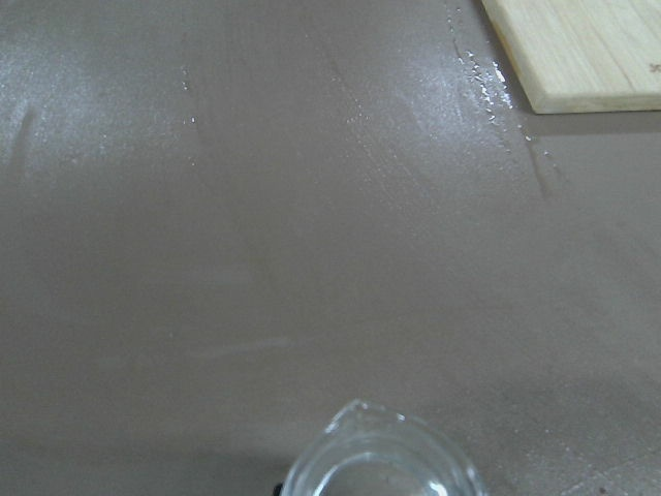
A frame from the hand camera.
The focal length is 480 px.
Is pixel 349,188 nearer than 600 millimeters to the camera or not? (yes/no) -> Yes
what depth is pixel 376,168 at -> 288 millimeters.
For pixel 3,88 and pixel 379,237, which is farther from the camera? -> That would be pixel 3,88.
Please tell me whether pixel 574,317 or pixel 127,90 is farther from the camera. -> The farther one is pixel 127,90.
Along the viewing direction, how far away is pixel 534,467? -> 204 millimeters.
